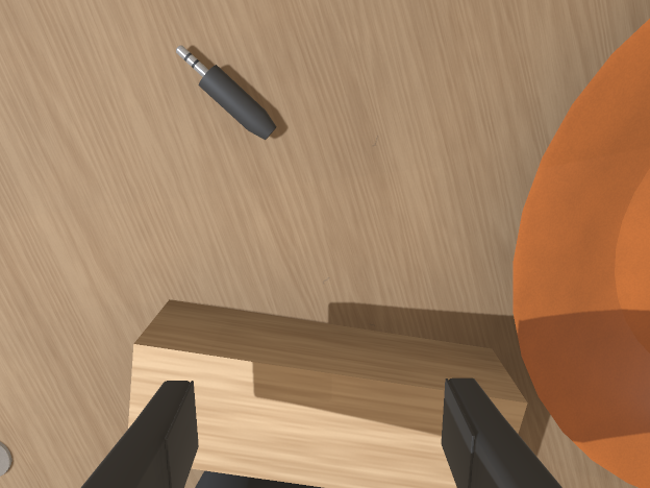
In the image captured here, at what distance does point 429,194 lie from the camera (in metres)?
0.205

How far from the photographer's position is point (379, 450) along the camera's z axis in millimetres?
189

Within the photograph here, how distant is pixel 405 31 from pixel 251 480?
0.606 ft

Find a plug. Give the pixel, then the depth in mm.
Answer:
(230, 97), 186 mm

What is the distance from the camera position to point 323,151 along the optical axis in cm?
20.1

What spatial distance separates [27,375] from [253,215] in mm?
128

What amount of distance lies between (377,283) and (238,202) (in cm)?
6.7

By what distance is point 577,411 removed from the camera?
20.9cm

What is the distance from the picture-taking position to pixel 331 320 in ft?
0.723

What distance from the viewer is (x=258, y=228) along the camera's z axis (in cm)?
21.0

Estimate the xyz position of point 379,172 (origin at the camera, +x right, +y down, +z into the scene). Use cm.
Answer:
(2.2, -2.8, 20.3)

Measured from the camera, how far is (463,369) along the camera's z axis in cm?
20.0

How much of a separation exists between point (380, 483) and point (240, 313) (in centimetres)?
8.7

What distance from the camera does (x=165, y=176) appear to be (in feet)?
0.670

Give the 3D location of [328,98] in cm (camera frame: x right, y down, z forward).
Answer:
(0.1, -5.6, 19.6)

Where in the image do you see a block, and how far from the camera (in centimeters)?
[315,397], 18.3 centimeters

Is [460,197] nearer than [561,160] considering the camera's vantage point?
No

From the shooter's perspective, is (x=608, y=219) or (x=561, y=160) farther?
(x=608, y=219)
